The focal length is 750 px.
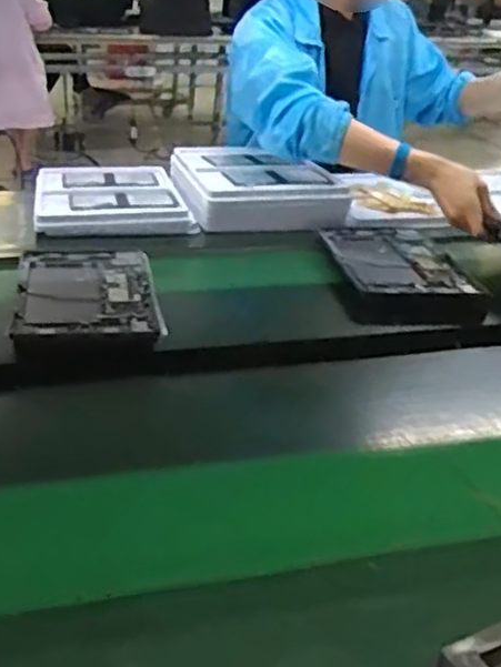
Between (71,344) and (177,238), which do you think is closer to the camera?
(71,344)

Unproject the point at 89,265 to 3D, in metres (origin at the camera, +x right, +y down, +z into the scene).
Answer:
(-0.214, -0.090, 0.970)

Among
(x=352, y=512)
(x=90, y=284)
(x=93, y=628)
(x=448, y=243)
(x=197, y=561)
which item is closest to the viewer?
(x=93, y=628)

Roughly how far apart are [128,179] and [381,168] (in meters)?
0.439

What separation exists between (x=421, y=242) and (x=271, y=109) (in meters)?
0.341

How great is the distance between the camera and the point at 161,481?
2.040 ft

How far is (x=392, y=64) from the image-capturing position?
1.497 meters

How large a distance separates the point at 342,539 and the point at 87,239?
68.1cm

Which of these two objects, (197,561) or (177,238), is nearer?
(197,561)

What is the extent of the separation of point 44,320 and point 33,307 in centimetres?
3.9

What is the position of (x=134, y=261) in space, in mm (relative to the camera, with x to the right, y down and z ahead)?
(-156, -97, 992)

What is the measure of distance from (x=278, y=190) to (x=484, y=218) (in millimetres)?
298

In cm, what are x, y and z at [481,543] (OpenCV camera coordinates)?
(17.9, 16.5, 61.7)

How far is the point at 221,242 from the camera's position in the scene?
1.165 meters

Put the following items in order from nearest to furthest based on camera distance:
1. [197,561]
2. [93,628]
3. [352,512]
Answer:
[93,628]
[197,561]
[352,512]

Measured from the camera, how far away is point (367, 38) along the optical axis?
4.727 feet

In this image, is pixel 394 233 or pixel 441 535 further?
pixel 394 233

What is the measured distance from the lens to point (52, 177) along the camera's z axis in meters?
1.258

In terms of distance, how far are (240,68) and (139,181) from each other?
0.921 feet

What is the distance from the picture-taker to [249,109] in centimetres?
136.1

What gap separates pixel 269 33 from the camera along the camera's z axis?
1.324 m

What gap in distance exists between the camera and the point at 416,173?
1149 millimetres

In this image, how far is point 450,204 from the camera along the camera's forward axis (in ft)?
3.725
